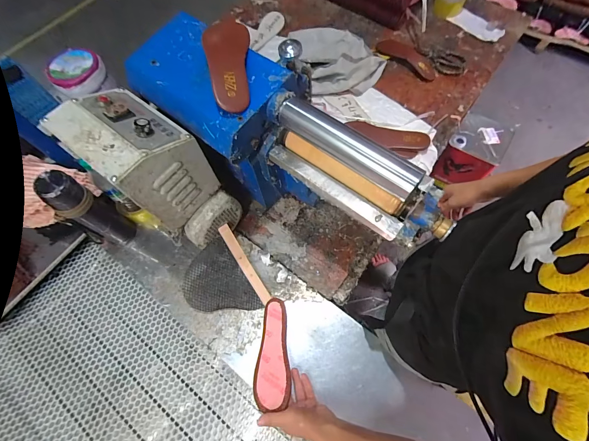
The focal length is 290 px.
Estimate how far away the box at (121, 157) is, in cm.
53.6
